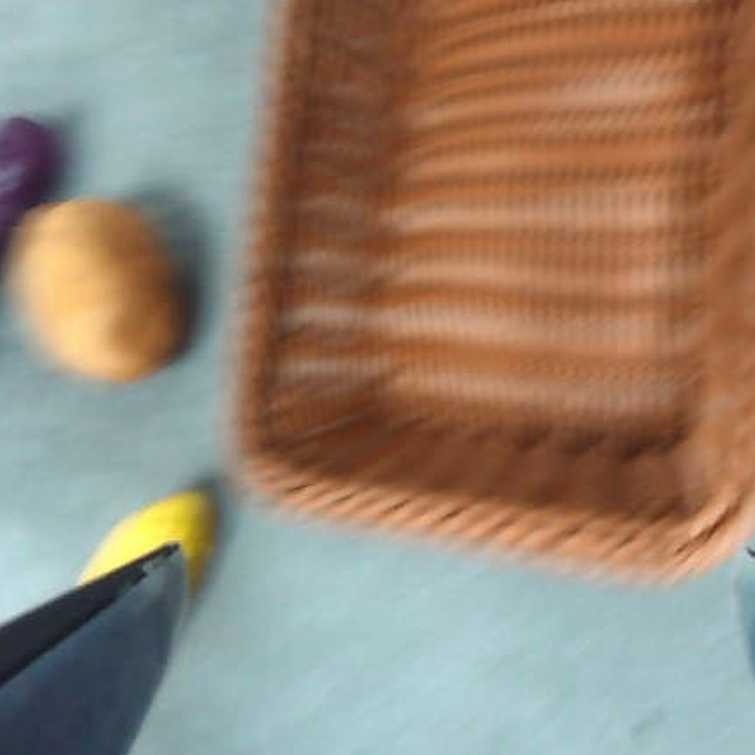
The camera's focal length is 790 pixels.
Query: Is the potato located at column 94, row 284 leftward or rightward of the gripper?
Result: left
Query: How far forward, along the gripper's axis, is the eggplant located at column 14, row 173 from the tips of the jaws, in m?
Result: 0.303 metres
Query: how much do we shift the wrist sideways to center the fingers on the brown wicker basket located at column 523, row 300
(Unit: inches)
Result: right 0.7 inches
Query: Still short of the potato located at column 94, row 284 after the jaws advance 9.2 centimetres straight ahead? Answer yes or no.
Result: yes
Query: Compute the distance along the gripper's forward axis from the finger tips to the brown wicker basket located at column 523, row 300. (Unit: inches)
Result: 7.2 inches
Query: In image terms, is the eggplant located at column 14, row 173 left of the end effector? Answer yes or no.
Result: yes
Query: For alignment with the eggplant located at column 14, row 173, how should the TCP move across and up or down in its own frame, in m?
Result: left 0.232 metres, up 0.040 metres
